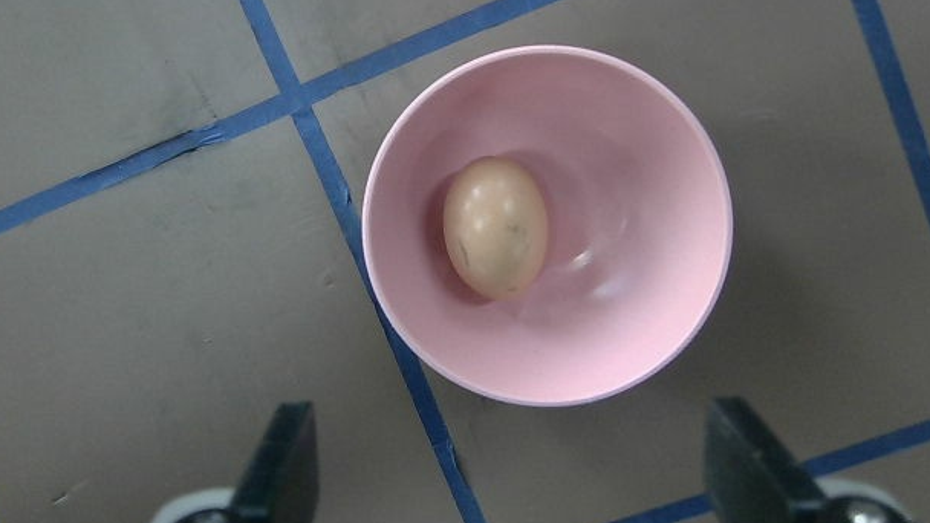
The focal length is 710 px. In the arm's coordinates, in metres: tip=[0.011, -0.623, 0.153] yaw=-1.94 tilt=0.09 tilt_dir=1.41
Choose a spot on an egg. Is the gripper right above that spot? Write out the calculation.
Egg: at (496, 219)
Where the gripper would land: (508, 277)
Error right in the image ≈ -0.005 m
Error up in the image ≈ 0.023 m
Image right, in the arm's axes = (cos(yaw), sin(yaw)) = (cos(-1.94), sin(-1.94)) = (-0.361, -0.933)
Image up, in the arm's axes = (-sin(yaw), cos(yaw)) = (0.933, -0.361)
Move = error right · image right + error up · image up = -0.005 · (-0.361, -0.933) + 0.023 · (0.933, -0.361) = (0.023, -0.004) m
Goal = tip + move = (0.011, -0.623) + (0.023, -0.004) = (0.034, -0.627) m
Length of the move = √(0.023² + (-0.004)²) = 0.023 m
Lined up (within 0.02 m)? 0.023 ≥ 0.02, so no
